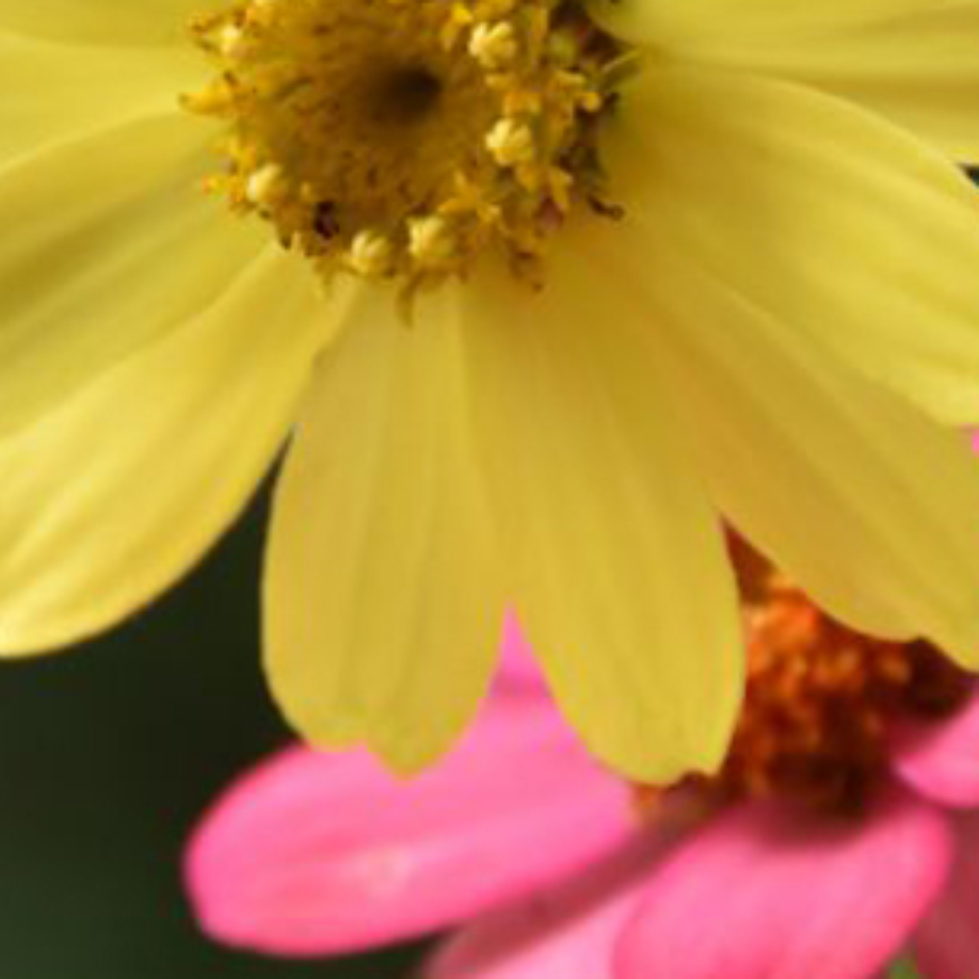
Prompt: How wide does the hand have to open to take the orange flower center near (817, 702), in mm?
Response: 11 mm wide.

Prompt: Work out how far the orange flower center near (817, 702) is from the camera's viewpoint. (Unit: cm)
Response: About 18.3 cm from the camera.

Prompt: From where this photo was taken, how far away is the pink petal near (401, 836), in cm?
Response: Its depth is about 19.2 cm.

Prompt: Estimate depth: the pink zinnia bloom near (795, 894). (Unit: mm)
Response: Somewhere near 174 mm.

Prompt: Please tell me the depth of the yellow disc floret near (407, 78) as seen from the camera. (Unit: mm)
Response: The depth is 169 mm.

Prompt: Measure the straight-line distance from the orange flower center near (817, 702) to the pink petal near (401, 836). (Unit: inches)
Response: Roughly 0.7 in in a straight line.

